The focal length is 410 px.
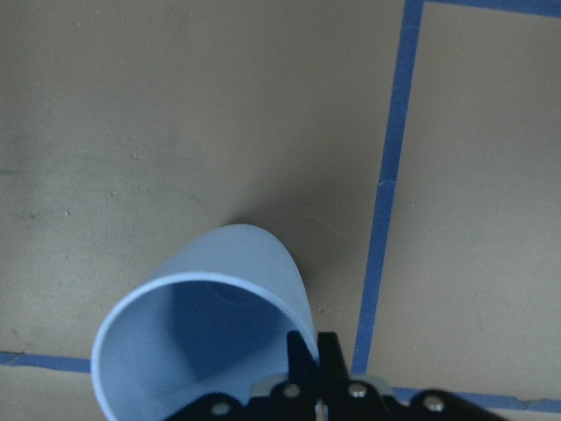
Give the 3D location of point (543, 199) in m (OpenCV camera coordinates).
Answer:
(0.148, -0.005, 0.233)

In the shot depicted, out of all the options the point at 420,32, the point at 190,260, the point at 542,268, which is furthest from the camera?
the point at 542,268

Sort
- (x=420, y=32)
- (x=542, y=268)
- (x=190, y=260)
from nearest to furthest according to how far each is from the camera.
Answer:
(x=190, y=260), (x=420, y=32), (x=542, y=268)

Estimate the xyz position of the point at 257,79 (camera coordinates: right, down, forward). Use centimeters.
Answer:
(-1.5, -6.9, 21.8)

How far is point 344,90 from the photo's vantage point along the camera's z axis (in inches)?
8.65

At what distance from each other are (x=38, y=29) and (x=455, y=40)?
221 mm

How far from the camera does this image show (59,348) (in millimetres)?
252

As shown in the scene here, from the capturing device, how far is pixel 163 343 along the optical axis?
7.19 inches

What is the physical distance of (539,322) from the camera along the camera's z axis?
24.9cm

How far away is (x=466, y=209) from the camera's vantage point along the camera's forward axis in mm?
234

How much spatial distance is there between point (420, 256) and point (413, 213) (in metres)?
0.027

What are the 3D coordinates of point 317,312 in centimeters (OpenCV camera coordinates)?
(2.0, 6.4, 24.7)

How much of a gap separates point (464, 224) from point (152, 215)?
181 millimetres

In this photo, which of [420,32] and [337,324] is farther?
[337,324]

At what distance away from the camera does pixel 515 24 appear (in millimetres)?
213

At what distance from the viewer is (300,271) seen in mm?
241

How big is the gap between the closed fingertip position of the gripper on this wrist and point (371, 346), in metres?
0.105

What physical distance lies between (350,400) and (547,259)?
0.192m

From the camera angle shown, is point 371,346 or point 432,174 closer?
point 432,174

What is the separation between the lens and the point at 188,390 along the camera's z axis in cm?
17.3

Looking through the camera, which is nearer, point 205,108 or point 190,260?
point 190,260

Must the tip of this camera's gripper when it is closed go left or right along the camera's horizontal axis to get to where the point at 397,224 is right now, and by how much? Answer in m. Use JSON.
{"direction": "right", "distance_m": 0.054}

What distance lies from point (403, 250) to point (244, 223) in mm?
95

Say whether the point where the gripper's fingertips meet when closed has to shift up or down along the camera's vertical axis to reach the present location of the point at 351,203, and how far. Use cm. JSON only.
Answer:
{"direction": "up", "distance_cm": 6.2}

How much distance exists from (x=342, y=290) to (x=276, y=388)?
5.28 inches

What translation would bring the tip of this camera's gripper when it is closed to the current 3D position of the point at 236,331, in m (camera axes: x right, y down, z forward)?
(-0.037, 0.006, 0.058)

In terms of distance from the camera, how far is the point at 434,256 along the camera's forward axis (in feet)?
0.788
